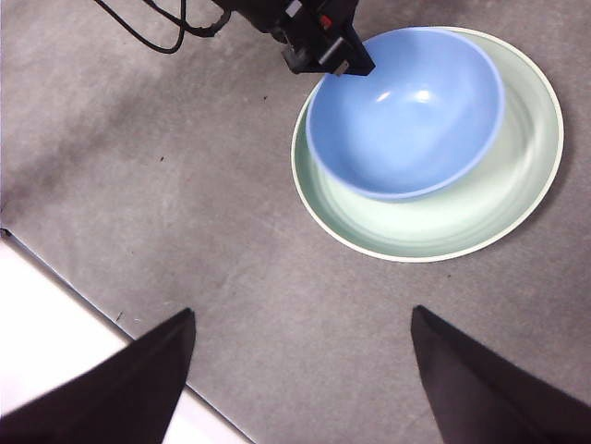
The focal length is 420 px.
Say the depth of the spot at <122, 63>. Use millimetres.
489 mm
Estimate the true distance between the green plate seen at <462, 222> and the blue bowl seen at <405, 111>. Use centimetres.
11.2 cm
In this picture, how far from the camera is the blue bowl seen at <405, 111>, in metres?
0.361 m
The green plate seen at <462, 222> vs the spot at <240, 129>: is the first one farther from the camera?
no
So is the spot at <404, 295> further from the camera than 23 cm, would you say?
yes
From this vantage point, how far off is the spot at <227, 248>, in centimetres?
37.0 cm
